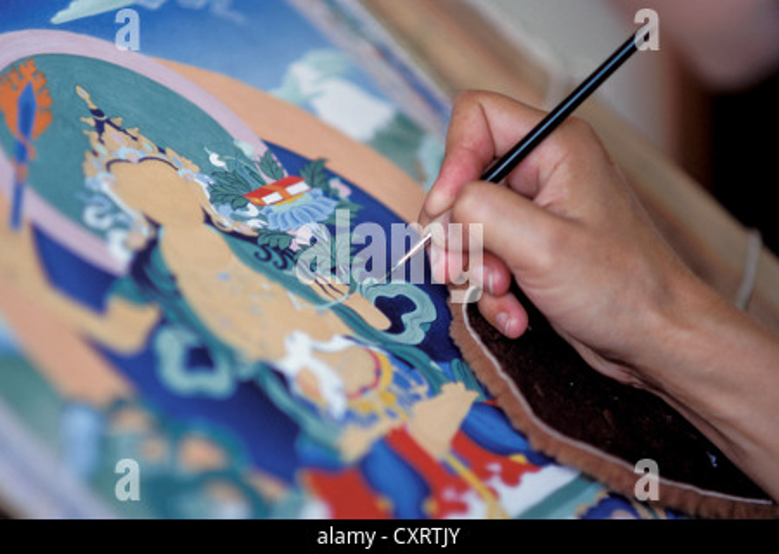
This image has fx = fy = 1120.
**Question:** the depth at the paintbrush?
**Answer:** That's 17.1 in.

